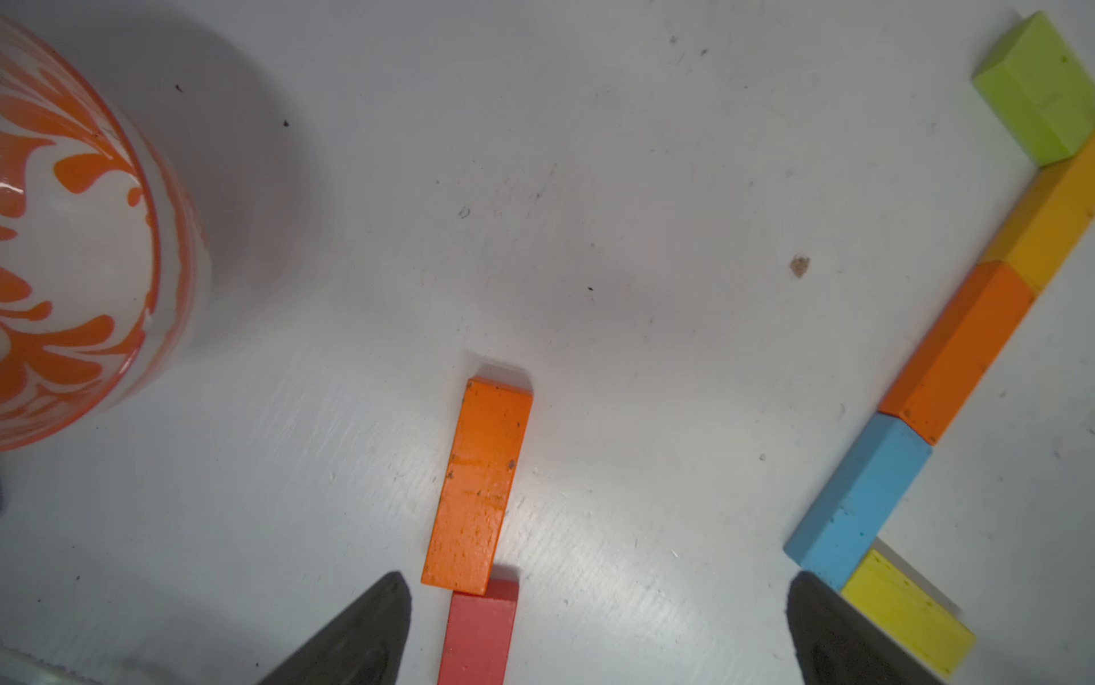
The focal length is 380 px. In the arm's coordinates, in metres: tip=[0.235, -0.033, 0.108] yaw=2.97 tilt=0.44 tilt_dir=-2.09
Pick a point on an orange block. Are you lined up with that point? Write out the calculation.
Orange block: pixel (496, 407)
Where the gripper would land: (546, 461)
Offset right in the picture ≈ -0.024 m
Offset up in the picture ≈ 0.027 m
Picture right, in the arm's axes = (cos(yaw), sin(yaw)) = (cos(2.97), sin(2.97)) = (-0.985, 0.171)
Picture up, in the arm's axes = (-sin(yaw), cos(yaw)) = (-0.171, -0.985)
Move = offset right * picture right + offset up * picture up = -0.024 * (-0.985, 0.171) + 0.027 * (-0.171, -0.985) = (0.019, -0.031) m
Goal = tip + move = (0.235, -0.033) + (0.019, -0.031) = (0.254, -0.064) m
Length of the move = sqrt(0.019^2 + (-0.031)^2) = 0.036 m
Lined up (within 0.02 m)? 0.036 >= 0.02, so no
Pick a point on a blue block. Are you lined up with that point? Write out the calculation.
Blue block: pixel (834, 536)
Where the gripper would land: (546, 461)
Offset right in the picture ≈ 0.145 m
Offset up in the picture ≈ -0.038 m
Picture right, in the arm's axes = (cos(yaw), sin(yaw)) = (cos(2.97), sin(2.97)) = (-0.985, 0.171)
Picture up, in the arm's axes = (-sin(yaw), cos(yaw)) = (-0.171, -0.985)
Move = offset right * picture right + offset up * picture up = 0.145 * (-0.985, 0.171) + (-0.038) * (-0.171, -0.985) = (-0.136, 0.062) m
Goal = tip + move = (0.235, -0.033) + (-0.136, 0.062) = (0.099, 0.029) m
Length of the move = sqrt((-0.136)^2 + 0.062^2) = 0.149 m
Lined up (within 0.02 m)? 0.149 >= 0.02, so no
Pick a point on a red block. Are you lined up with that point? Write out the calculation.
Red block: pixel (481, 617)
Where the gripper would land: (546, 461)
Offset right in the picture ≈ -0.033 m
Offset up in the picture ≈ -0.066 m
Picture right, in the arm's axes = (cos(yaw), sin(yaw)) = (cos(2.97), sin(2.97)) = (-0.985, 0.171)
Picture up, in the arm's axes = (-sin(yaw), cos(yaw)) = (-0.171, -0.985)
Move = offset right * picture right + offset up * picture up = -0.033 * (-0.985, 0.171) + (-0.066) * (-0.171, -0.985) = (0.044, 0.059) m
Goal = tip + move = (0.235, -0.033) + (0.044, 0.059) = (0.279, 0.026) m
Length of the move = sqrt(0.044^2 + 0.059^2) = 0.074 m
Lined up (within 0.02 m)? 0.074 >= 0.02, so no
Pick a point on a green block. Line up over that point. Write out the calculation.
Green block: pixel (1032, 79)
Where the gripper would land: (546, 461)
Offset right in the picture ≈ 0.238 m
Offset up in the picture ≈ 0.175 m
Picture right, in the arm's axes = (cos(yaw), sin(yaw)) = (cos(2.97), sin(2.97)) = (-0.985, 0.171)
Picture up, in the arm's axes = (-sin(yaw), cos(yaw)) = (-0.171, -0.985)
Move = offset right * picture right + offset up * picture up = 0.238 * (-0.985, 0.171) + 0.175 * (-0.171, -0.985) = (-0.264, -0.132) m
Goal = tip + move = (0.235, -0.033) + (-0.264, -0.132) = (-0.029, -0.165) m
Length of the move = sqrt((-0.264)^2 + (-0.132)^2) = 0.295 m
Lined up before the move (within 0.02 m)? 0.295 >= 0.02, so no
